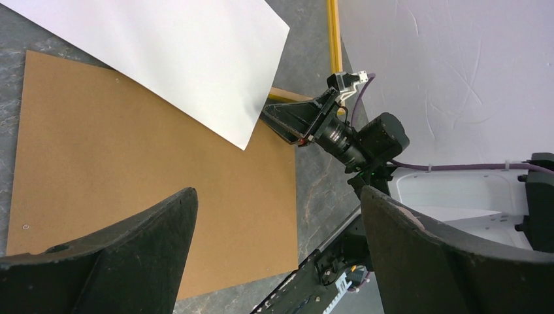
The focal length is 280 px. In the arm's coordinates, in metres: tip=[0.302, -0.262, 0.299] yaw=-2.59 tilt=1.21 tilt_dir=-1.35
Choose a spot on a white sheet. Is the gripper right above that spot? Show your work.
White sheet: pixel (196, 49)
Where the gripper would land: (136, 206)
Gap right in the picture ~ 0.065 m
Gap up in the picture ~ 0.245 m
Picture right, in the arm's axes = (cos(yaw), sin(yaw)) = (cos(-2.59), sin(-2.59)) = (-0.852, -0.524)
Picture up, in the arm's axes = (-sin(yaw), cos(yaw)) = (0.524, -0.852)
Move = gap right * picture right + gap up * picture up = 0.065 * (-0.852, -0.524) + 0.245 * (0.524, -0.852) = (0.073, -0.243) m
Goal = tip + move = (0.302, -0.262) + (0.073, -0.243) = (0.375, -0.505) m
Length of the move = sqrt(0.073**2 + (-0.243)**2) = 0.254 m
Lined up (within 0.02 m)? 0.254 >= 0.02, so no
